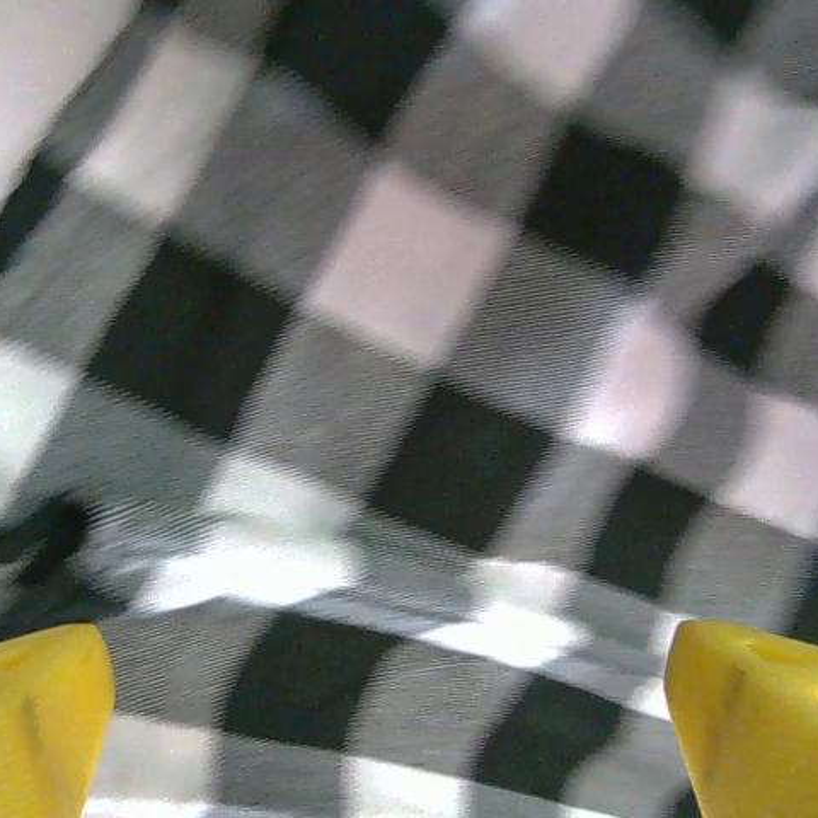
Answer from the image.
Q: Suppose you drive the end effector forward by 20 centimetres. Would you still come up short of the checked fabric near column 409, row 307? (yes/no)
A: no
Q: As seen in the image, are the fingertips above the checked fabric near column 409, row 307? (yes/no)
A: no
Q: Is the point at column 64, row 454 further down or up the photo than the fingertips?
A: up
